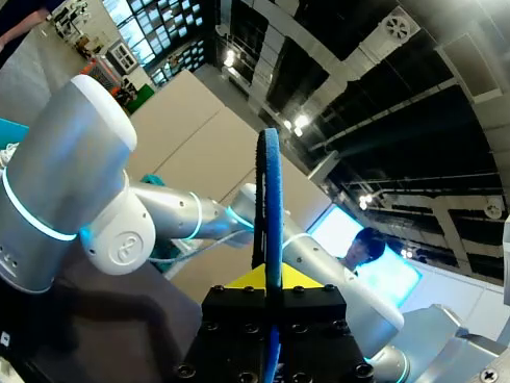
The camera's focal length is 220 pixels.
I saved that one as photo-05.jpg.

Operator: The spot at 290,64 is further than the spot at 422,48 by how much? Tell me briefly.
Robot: 3.43 metres more distance.
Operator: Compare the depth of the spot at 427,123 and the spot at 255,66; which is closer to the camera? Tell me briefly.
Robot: The spot at 427,123 is closer to the camera.
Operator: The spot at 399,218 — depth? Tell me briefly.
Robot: It's 7.38 metres away.
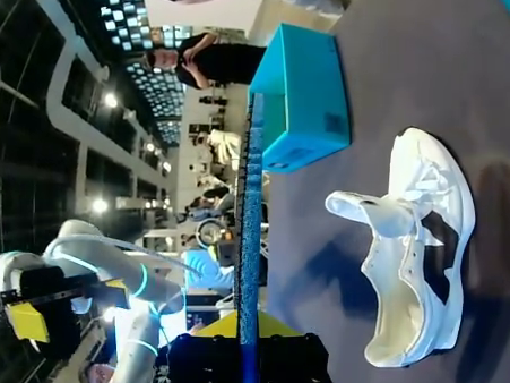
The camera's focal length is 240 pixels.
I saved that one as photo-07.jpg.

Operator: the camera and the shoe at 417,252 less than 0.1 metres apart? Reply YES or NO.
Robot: NO.
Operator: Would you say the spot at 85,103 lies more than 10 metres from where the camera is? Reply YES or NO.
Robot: NO.
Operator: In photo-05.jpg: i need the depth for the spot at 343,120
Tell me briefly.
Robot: The camera is 6.46 metres from the spot at 343,120.
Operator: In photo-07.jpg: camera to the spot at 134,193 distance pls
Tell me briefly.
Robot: That's 6.66 metres.
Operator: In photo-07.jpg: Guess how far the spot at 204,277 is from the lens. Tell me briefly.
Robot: The spot at 204,277 sits about 3.12 metres away.
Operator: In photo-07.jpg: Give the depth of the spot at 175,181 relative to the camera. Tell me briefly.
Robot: Roughly 6.69 metres.
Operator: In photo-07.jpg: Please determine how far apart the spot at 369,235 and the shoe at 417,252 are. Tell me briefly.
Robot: About 0.21 metres apart.
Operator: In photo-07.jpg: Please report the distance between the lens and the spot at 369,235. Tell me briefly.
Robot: 0.39 metres from the camera.
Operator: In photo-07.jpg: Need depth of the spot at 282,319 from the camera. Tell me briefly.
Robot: 0.77 metres or so.
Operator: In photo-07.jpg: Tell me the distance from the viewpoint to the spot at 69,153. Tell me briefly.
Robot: 4.39 metres.
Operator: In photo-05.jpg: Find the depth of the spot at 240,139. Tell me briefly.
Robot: About 2.24 metres.
